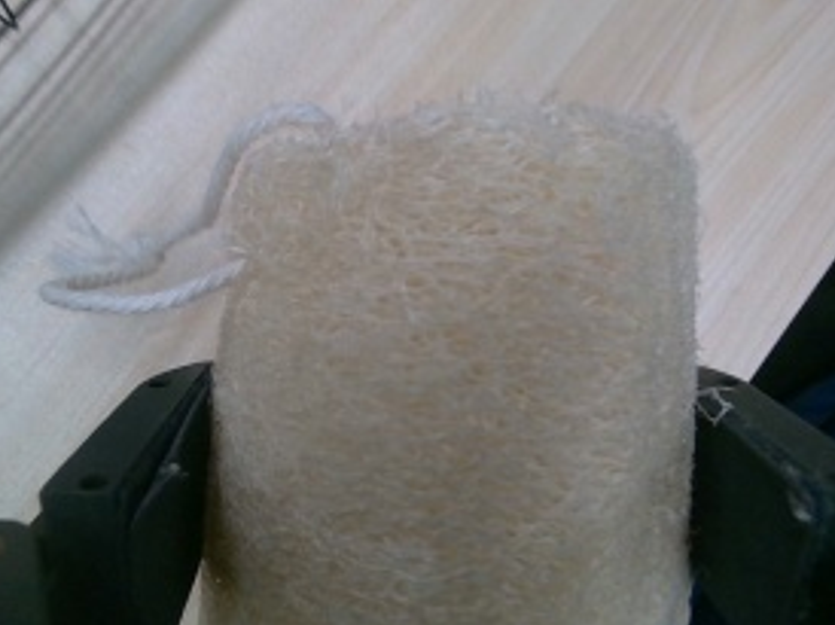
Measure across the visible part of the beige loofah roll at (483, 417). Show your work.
Physical size ≈ 5.7 cm
Opposite edges: (217, 410), (690, 423)
Size in the image = √((690 − 217)² + (423 − 410)²) = 473 px
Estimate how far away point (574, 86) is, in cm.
18.2
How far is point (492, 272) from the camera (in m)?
0.068
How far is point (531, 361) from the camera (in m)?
0.069
